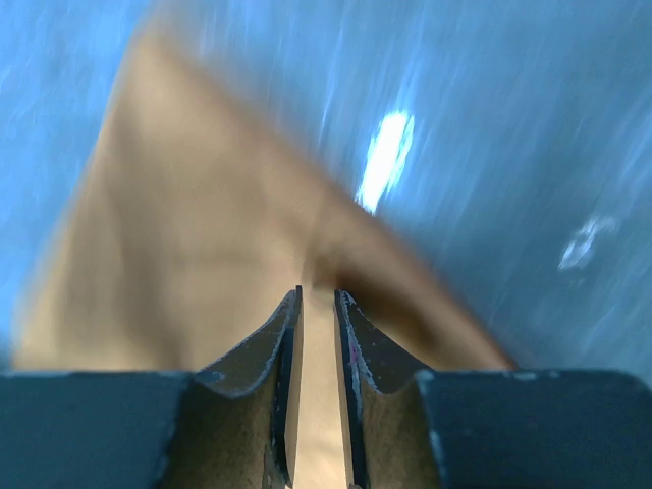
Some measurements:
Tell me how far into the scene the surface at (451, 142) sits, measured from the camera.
I'd say 12.1 centimeters.
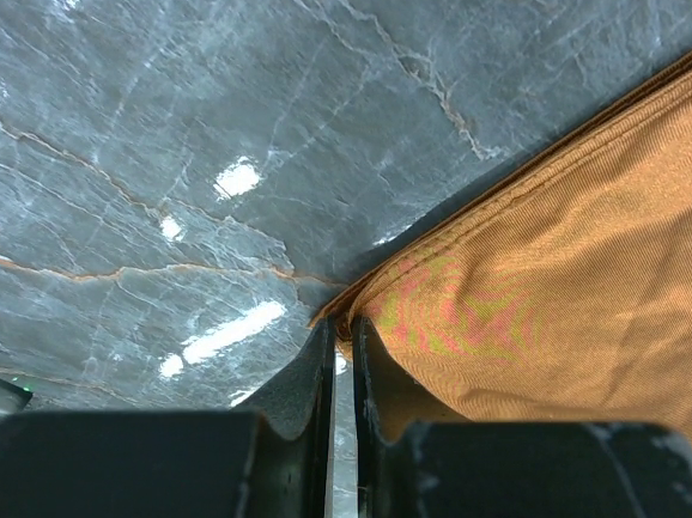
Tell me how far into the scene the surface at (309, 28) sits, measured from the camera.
I'd say 9.5 centimeters.
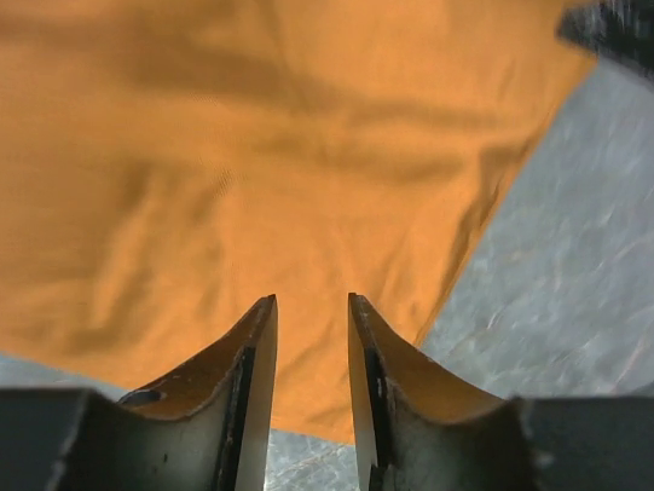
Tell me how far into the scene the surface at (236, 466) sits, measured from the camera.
I'd say 7.8 centimeters.
